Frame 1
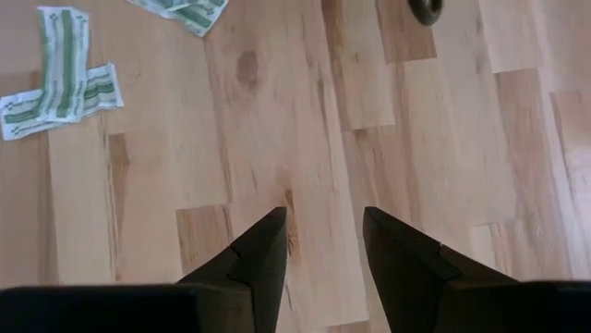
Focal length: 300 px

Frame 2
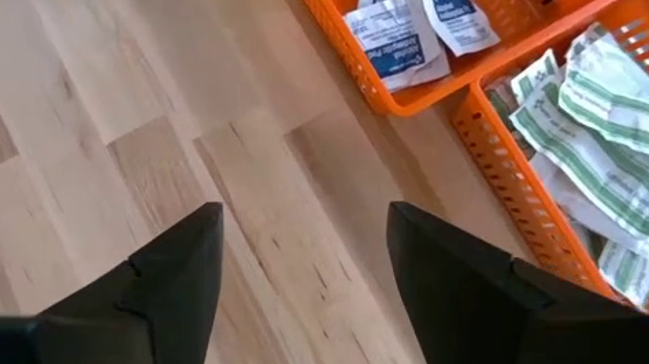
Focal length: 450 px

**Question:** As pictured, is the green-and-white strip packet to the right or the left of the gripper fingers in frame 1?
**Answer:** Left.

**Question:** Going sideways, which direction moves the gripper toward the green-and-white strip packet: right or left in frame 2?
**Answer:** Right.

